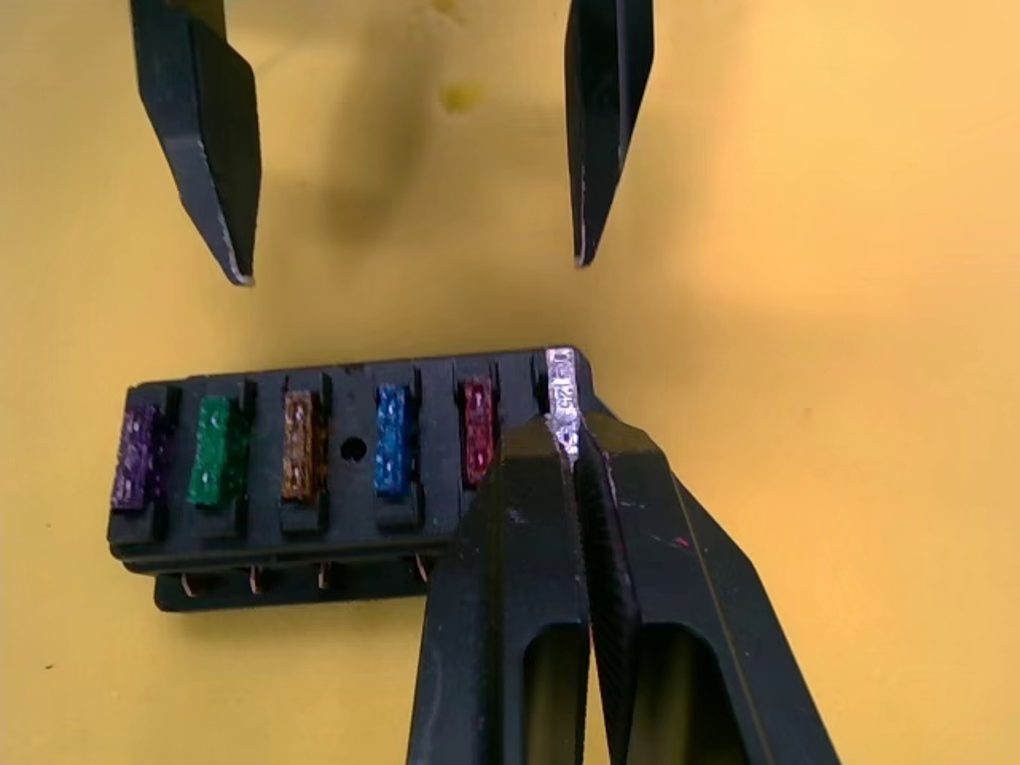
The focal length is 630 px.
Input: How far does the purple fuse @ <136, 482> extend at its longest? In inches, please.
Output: 0.7 inches or so.
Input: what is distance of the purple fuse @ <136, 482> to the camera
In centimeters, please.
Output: The depth is 10.7 centimeters.
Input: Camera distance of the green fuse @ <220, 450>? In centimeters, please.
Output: 10.8 centimeters or so.
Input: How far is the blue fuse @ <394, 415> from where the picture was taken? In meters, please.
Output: It's about 0.109 meters away.
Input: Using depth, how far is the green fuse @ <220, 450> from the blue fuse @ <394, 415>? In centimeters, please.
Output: About 3.1 centimeters.
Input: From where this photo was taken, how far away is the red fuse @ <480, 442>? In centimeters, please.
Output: The camera is 10.8 centimeters from the red fuse @ <480, 442>.
